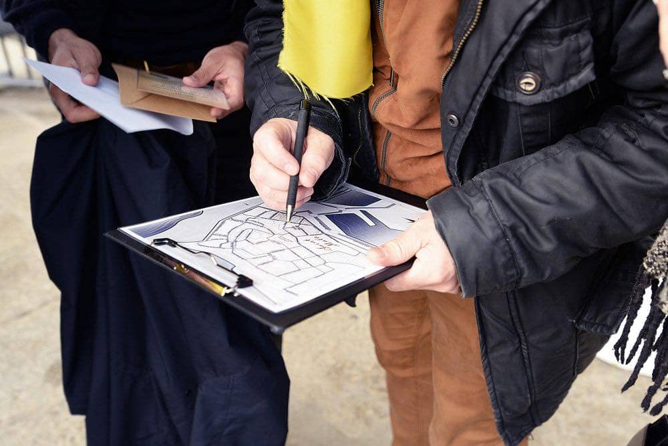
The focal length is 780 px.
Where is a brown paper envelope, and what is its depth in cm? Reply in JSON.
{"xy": [155, 99], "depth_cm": 103.7}
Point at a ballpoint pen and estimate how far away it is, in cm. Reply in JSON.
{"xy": [297, 156], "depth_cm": 89.5}
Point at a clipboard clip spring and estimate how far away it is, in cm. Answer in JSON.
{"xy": [186, 269], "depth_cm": 77.8}
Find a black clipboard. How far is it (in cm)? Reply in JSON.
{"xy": [249, 304], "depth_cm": 73.0}
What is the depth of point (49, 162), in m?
1.09
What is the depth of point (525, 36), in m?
0.75
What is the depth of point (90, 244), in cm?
114.4
